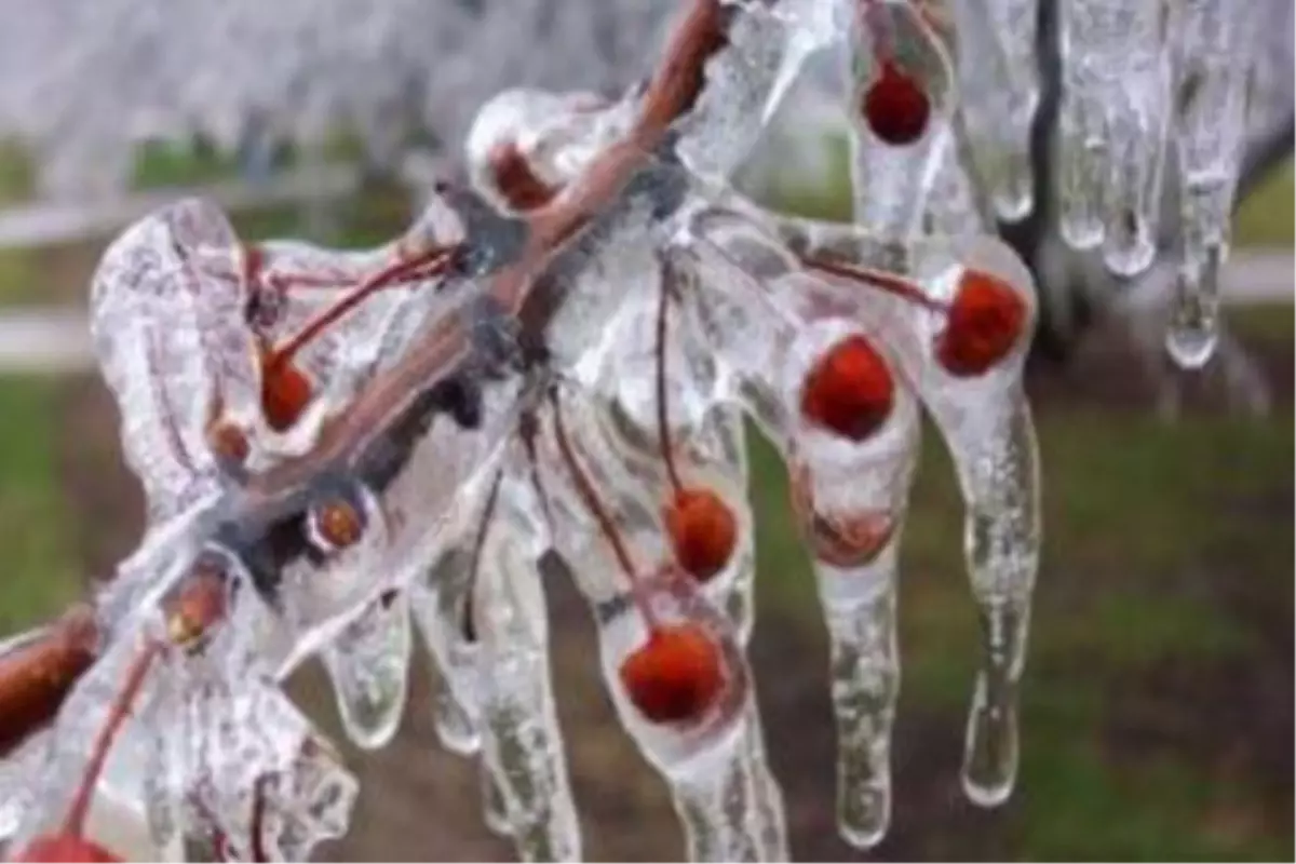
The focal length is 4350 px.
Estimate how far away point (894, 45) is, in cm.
43.5
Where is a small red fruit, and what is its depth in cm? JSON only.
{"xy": [849, 390], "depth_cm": 40.1}
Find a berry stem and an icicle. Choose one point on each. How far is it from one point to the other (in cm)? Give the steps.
Berry stem: pixel (598, 512), depth: about 41.3 cm
Icicle: pixel (972, 435), depth: about 43.4 cm
Gap across the image: about 3.8 cm
Depth gap = 43.4 - 41.3 = 2.1 cm
Total distance = sqrt(gap across the image^2 + depth gap^2) = sqrt(3.8^2 + 2.1^2) = 4.3 cm
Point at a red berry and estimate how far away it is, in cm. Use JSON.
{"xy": [980, 325], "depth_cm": 41.6}
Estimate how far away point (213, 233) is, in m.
0.429
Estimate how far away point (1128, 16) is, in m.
0.464
